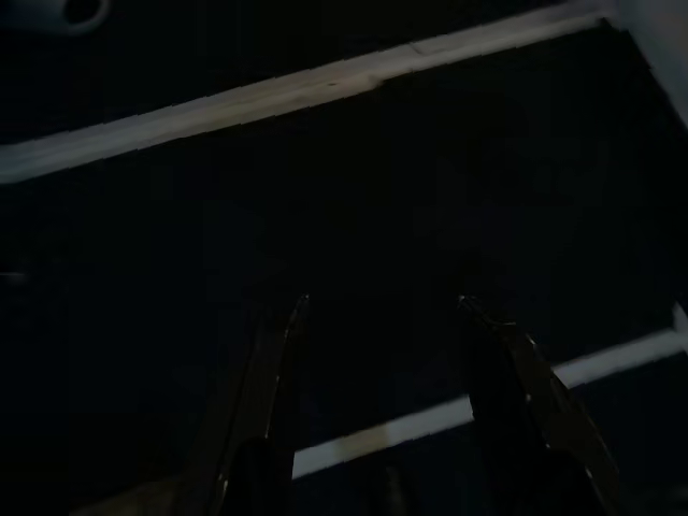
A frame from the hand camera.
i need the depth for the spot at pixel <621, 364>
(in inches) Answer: 23.1 in
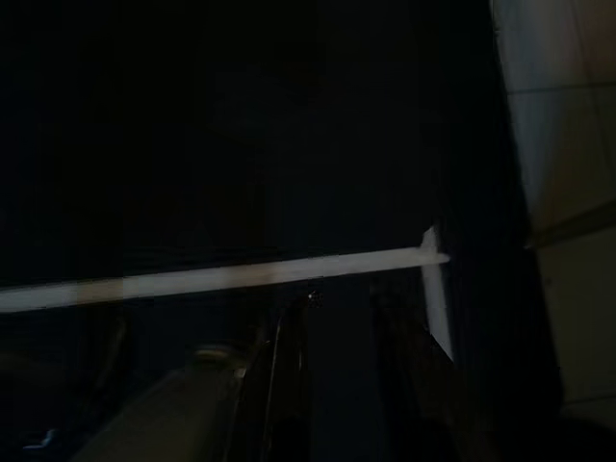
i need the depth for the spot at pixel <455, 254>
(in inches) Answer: 21.9 in
